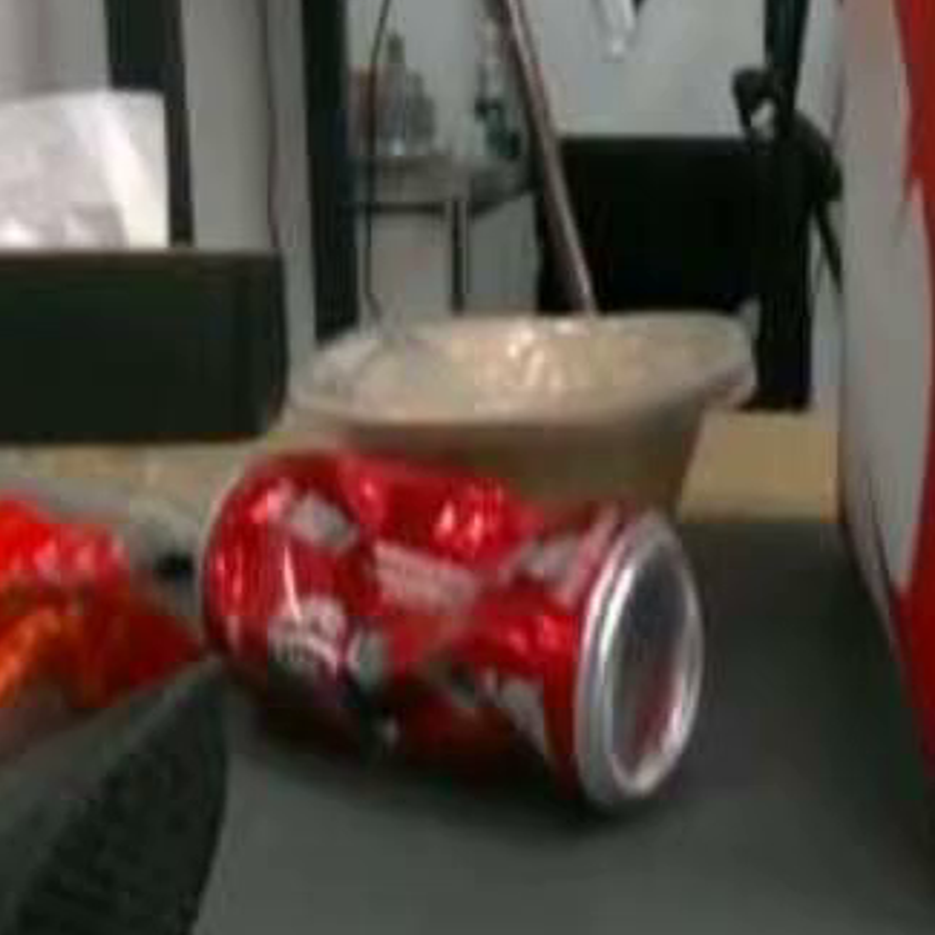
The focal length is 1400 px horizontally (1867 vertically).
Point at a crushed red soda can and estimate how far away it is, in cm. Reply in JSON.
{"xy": [447, 619], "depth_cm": 34.7}
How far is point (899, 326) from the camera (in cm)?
35.7
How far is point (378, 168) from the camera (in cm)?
182.0
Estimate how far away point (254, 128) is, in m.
1.22
